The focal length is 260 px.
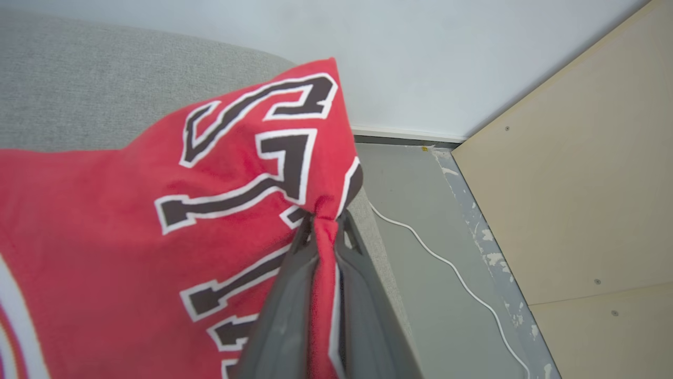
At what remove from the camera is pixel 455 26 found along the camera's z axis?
0.486m

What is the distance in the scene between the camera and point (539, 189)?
71.9cm

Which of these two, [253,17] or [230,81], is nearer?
[230,81]

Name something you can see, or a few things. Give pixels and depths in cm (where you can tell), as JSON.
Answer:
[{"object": "floor", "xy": [399, 270]}, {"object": "board panel", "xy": [579, 184], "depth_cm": 63.7}, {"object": "cable", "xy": [457, 273]}]

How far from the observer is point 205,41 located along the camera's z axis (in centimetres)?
27.2

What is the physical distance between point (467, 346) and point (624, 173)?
0.538 metres

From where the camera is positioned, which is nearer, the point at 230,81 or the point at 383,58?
the point at 230,81

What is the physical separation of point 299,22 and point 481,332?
0.807 m

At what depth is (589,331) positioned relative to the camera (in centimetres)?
65.2

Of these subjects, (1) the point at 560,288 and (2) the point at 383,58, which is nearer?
(2) the point at 383,58

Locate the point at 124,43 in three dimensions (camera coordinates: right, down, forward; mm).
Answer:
(-189, -145, 220)

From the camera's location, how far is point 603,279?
61.5 cm

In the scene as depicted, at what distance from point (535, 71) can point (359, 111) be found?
457 mm

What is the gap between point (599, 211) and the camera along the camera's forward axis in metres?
0.606

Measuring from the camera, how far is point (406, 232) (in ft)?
2.366

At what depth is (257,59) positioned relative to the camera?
302 mm

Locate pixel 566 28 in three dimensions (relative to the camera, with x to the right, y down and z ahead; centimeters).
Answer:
(49.0, -38.5, 52.8)

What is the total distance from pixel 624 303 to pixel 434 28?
769mm
